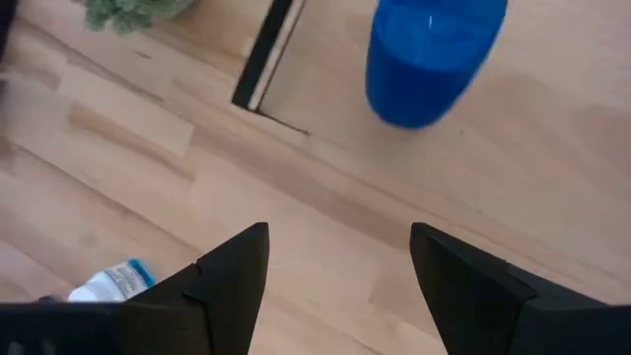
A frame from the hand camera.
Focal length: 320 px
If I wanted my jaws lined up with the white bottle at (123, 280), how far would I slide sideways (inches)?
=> 9.0 in to the left
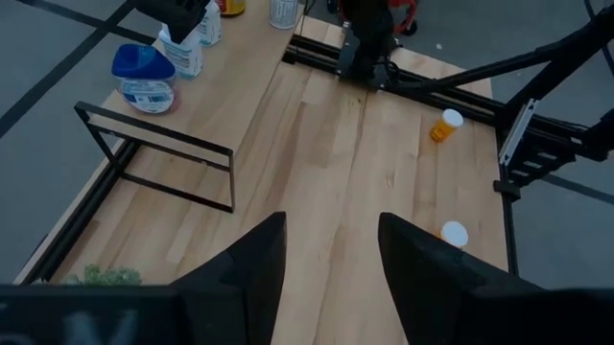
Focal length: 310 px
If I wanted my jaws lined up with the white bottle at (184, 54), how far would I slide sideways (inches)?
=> 7.3 in to the left
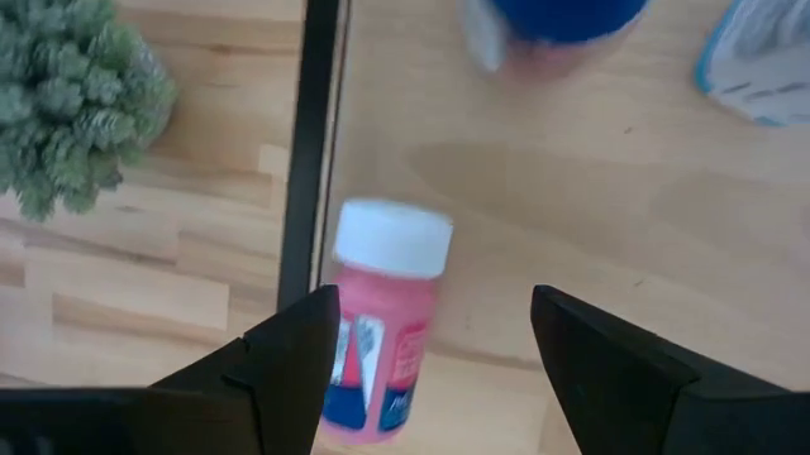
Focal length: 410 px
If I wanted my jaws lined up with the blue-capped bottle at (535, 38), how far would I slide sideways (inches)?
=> 0.7 in to the right
